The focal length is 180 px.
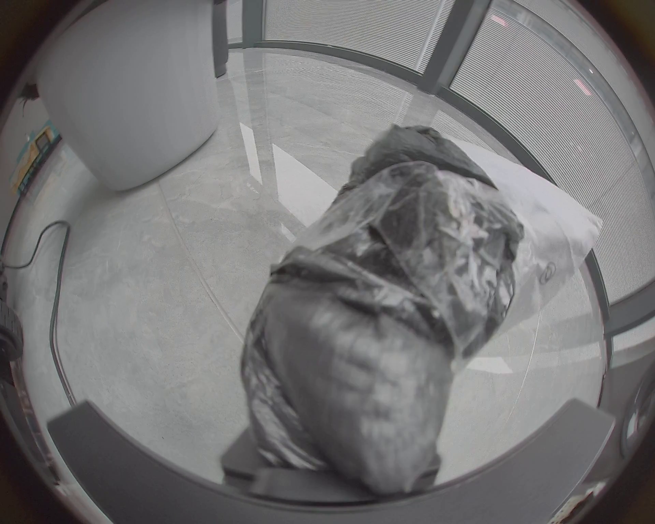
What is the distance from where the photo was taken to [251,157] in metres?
0.234

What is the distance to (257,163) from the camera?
23.5 cm
